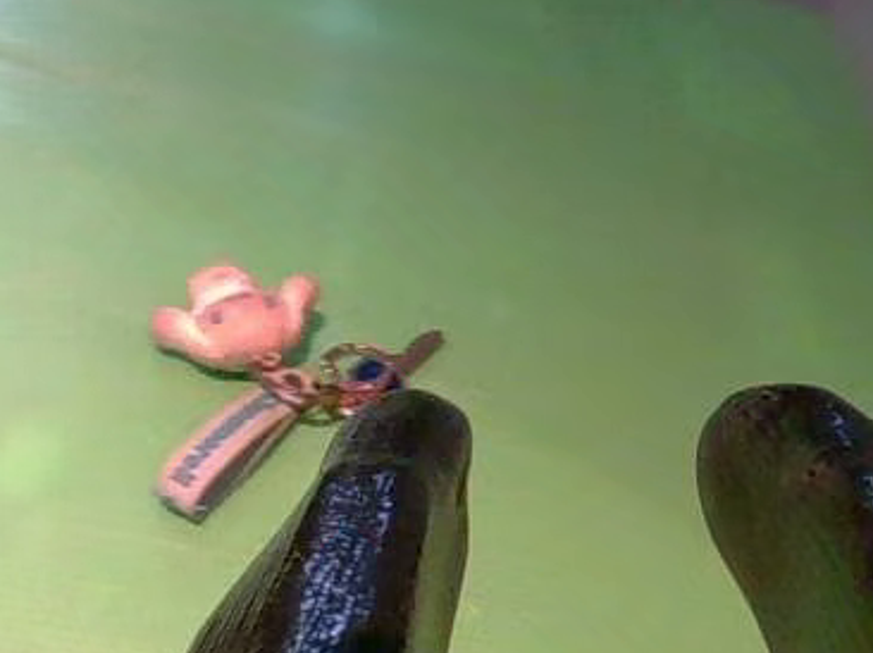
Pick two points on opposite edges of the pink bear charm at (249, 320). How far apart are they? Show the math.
Real span ≈ 4.2 cm
Edges: (162, 309), (301, 327)
Span in the image = √((301 − 162)² + (327 − 309)²) = 140 px
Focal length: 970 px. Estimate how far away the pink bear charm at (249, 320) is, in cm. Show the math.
Depth = focal length × real span / span in the image = 970 × 4.2 / 140 = 29.1 cm
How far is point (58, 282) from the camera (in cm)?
30.6
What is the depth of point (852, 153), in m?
0.53
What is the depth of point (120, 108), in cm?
37.7
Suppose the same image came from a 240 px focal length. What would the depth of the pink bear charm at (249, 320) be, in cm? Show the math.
Depth = focal length × real span / span in the image = 240 × 4.2 / 140 = 7.2 cm
